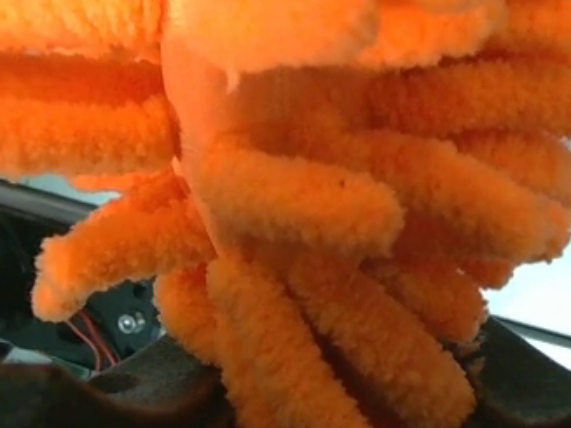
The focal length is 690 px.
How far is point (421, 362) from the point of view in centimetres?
7.2

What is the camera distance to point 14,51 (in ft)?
0.230

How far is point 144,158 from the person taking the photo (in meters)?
0.078

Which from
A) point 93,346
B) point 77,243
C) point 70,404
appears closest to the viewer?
point 70,404

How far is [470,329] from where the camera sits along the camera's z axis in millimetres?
82

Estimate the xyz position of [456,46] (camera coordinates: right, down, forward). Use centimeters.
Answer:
(1.7, -1.7, 6.7)

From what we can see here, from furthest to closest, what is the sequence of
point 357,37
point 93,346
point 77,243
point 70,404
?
point 93,346 → point 77,243 → point 357,37 → point 70,404

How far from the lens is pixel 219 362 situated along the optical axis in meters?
0.082

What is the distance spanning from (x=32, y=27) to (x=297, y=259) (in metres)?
0.035

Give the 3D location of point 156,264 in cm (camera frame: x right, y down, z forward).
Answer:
(-1.5, 0.6, 8.2)

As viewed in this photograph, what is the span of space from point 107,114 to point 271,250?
22 millimetres

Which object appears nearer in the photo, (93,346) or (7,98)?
(7,98)

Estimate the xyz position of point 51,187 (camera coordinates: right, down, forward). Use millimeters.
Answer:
(-123, -14, 380)

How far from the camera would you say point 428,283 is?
78 mm

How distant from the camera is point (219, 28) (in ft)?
0.214

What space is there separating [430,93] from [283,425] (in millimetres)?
39

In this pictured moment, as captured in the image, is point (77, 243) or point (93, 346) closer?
point (77, 243)

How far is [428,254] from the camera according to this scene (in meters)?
0.078

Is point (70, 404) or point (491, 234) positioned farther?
point (491, 234)

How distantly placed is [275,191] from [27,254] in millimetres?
329

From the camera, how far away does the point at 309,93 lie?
0.071 meters
